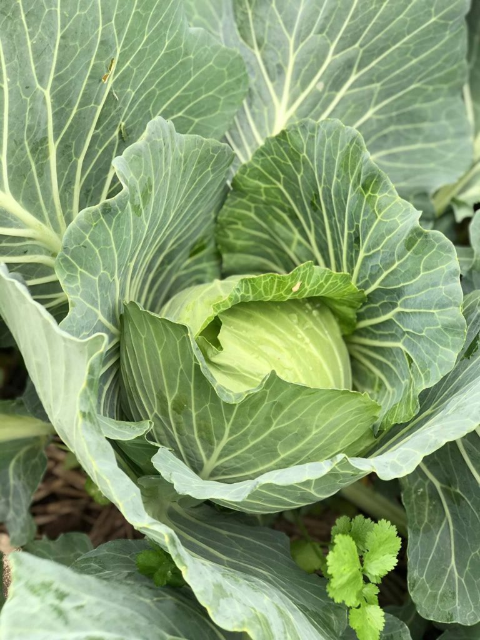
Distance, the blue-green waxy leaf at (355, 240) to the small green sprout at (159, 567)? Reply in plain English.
About 27 cm, straight-line.

